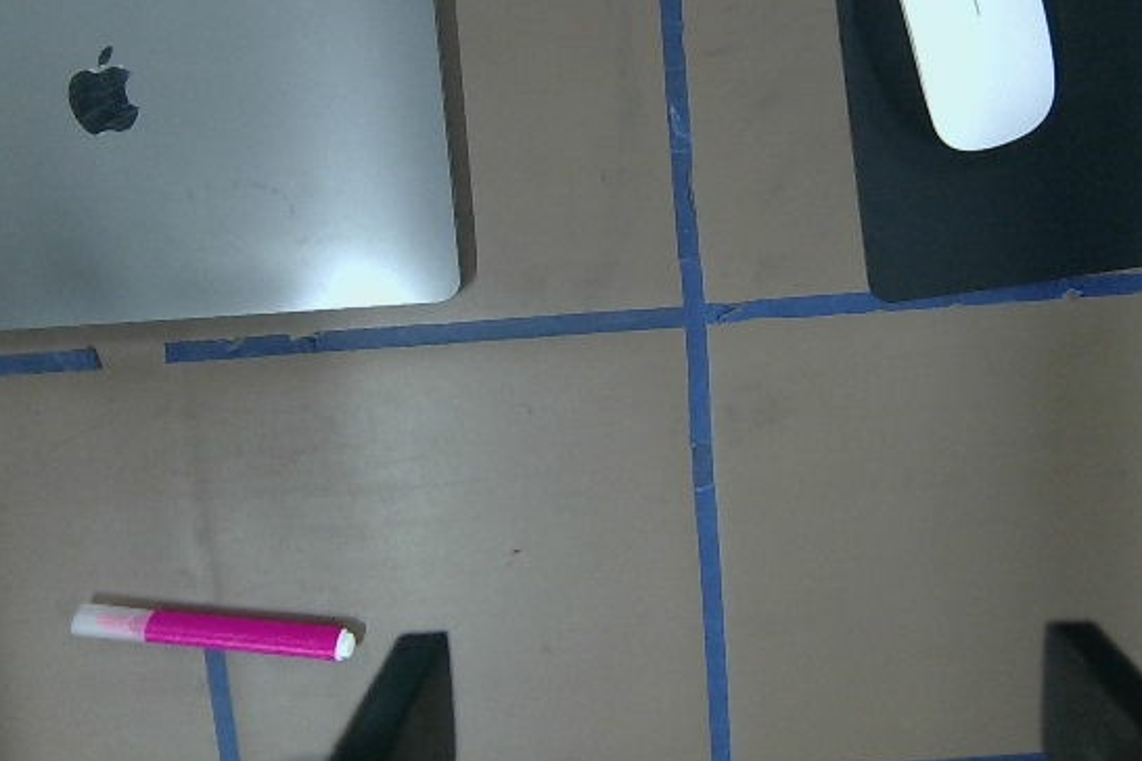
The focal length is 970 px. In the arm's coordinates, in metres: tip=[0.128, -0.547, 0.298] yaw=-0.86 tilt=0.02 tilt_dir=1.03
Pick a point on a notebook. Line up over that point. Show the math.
Notebook: pixel (208, 72)
Where the gripper would land: (701, 374)
Error right in the image: about -0.219 m
Error up in the image: about 0.144 m
Image right, in the arm's axes = (cos(yaw), sin(yaw)) = (cos(-0.86), sin(-0.86)) = (0.652, -0.758)
Image up, in the arm's axes = (-sin(yaw), cos(yaw)) = (0.758, 0.652)
Move = error right * image right + error up * image up = -0.219 * (0.652, -0.758) + 0.144 * (0.758, 0.652) = (-0.034, 0.260) m
New position = tip + move = (0.128, -0.547) + (-0.034, 0.260) = (0.094, -0.287) m
Length of the move = sqrt((-0.034)^2 + 0.260^2) = 0.262 m
Lined up already (within 0.02 m)? 0.262 >= 0.02, so no
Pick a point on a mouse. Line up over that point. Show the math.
Mouse: pixel (969, 17)
Where the gripper would land: (701, 374)
Error right in the image: about 0.116 m
Error up in the image: about 0.156 m
Image right, in the arm's axes = (cos(yaw), sin(yaw)) = (cos(-0.86), sin(-0.86)) = (0.652, -0.758)
Image up, in the arm's axes = (-sin(yaw), cos(yaw)) = (0.758, 0.652)
Move = error right * image right + error up * image up = 0.116 * (0.652, -0.758) + 0.156 * (0.758, 0.652) = (0.194, 0.014) m
New position = tip + move = (0.128, -0.547) + (0.194, 0.014) = (0.322, -0.533) m
Length of the move = sqrt(0.194^2 + 0.014^2) = 0.195 m
Lined up already (within 0.02 m)? 0.195 >= 0.02, so no
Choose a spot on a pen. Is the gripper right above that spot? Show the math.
Pen: pixel (216, 632)
Where the gripper would land: (701, 374)
Error right in the image: about -0.236 m
Error up in the image: about -0.121 m
Image right, in the arm's axes = (cos(yaw), sin(yaw)) = (cos(-0.86), sin(-0.86)) = (0.652, -0.758)
Image up, in the arm's axes = (-sin(yaw), cos(yaw)) = (0.758, 0.652)
Move = error right * image right + error up * image up = -0.236 * (0.652, -0.758) + (-0.121) * (0.758, 0.652) = (-0.246, 0.100) m
New position = tip + move = (0.128, -0.547) + (-0.246, 0.100) = (-0.118, -0.447) m
Length of the move = sqrt((-0.246)^2 + 0.100^2) = 0.266 m
Lined up (within 0.02 m)? 0.266 >= 0.02, so no
